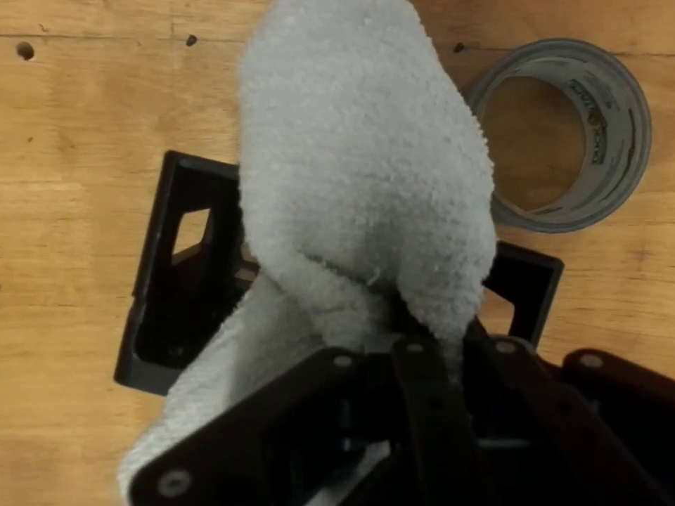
How far is the surface at (448, 359) from where the picture was taken? Round it. 14 cm
In three-dimensional space, how far apart are the surface at (76, 404) and the surface at (191, 27)? Round it. 23 cm
Which object, the surface at (420, 295) or the surface at (132, 107), has more distance to the camera? the surface at (132, 107)
Tell me how far it is between the surface at (81, 72) and the surface at (132, 107). Round it. 3 cm
distance camera the surface at (163, 103)
Round it. 29 cm
How far back from the lens is the surface at (191, 27)? Round it. 28 cm
The surface at (81, 72): more than 69 cm from the lens or not? (yes/no) no
